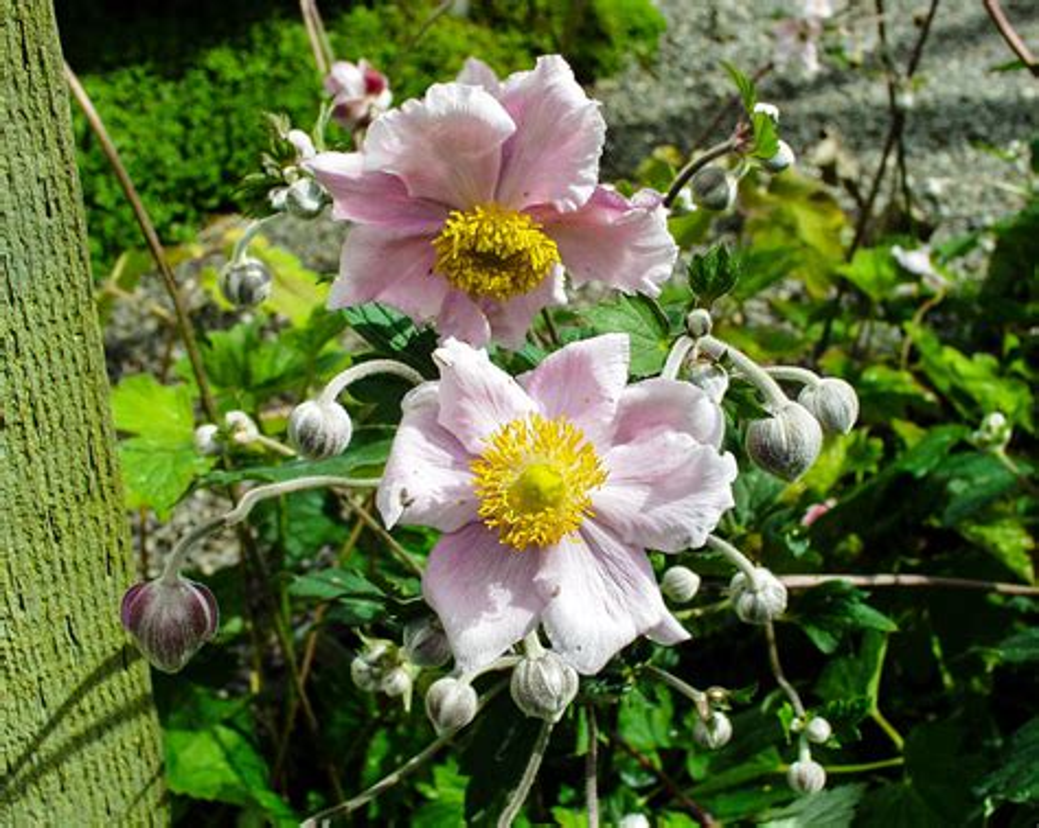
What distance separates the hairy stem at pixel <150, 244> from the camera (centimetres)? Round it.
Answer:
Its depth is about 44 centimetres.
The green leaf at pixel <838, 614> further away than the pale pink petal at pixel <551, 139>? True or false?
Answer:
true
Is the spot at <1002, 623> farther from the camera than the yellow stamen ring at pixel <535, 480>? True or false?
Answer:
true
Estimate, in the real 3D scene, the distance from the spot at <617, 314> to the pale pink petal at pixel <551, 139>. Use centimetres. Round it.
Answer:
I'd say 4 centimetres.
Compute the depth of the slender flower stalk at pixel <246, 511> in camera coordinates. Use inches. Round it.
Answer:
The depth is 14 inches.
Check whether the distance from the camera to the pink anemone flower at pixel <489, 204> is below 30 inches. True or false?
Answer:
true
